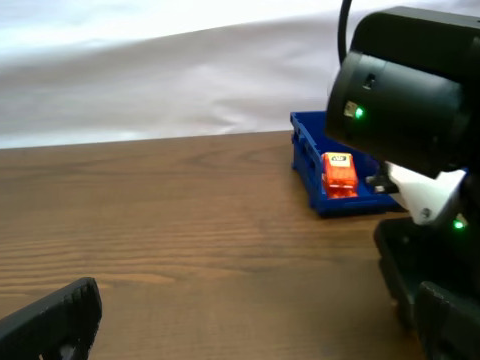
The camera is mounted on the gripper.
In the gripper's forward direction, the gap from the tips to the orange candy at <339, 172> measures 0.306 metres.
Measured left/right from the fingertips, the orange candy at <339, 172> sits 0.093 metres to the right.
Distance from the fingertips to the tray at <309, 159>: 0.338 metres.
